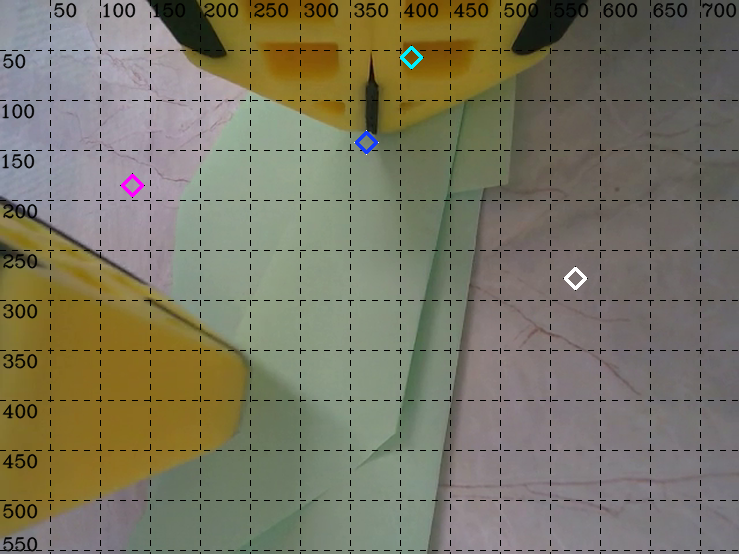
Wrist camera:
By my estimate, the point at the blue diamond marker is 9.7 cm from the camera.
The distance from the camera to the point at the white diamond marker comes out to 6.9 cm.
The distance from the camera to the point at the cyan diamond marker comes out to 7.1 cm.
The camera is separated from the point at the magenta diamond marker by 16.2 cm.
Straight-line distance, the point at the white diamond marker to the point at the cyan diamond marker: 4.3 cm.
